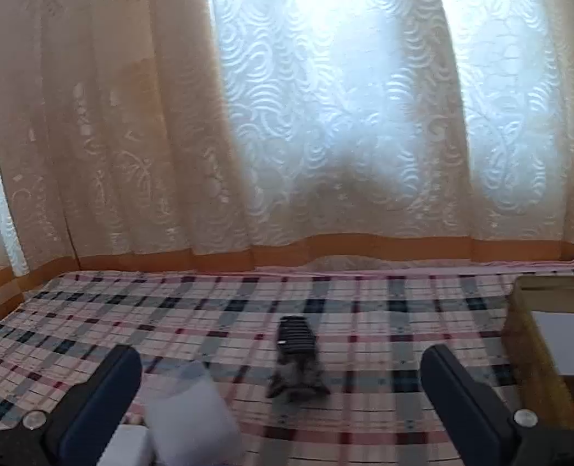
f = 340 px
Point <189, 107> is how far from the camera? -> About 35.5 centimetres.
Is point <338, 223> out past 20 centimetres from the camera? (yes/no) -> Yes.
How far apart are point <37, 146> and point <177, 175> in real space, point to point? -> About 26.2 centimetres.
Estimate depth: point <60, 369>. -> About 25.1 centimetres.
